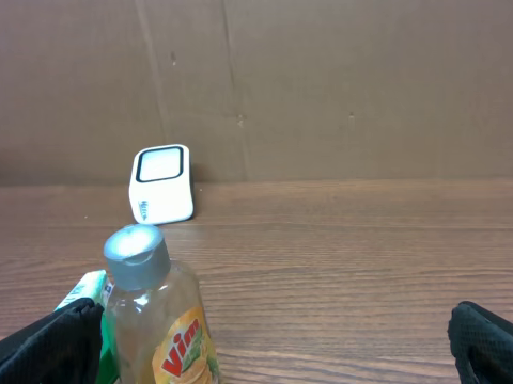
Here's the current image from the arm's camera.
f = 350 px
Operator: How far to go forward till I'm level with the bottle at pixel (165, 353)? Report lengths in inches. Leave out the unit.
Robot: 2.7
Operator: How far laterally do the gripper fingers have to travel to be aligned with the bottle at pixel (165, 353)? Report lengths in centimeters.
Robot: left 6.8
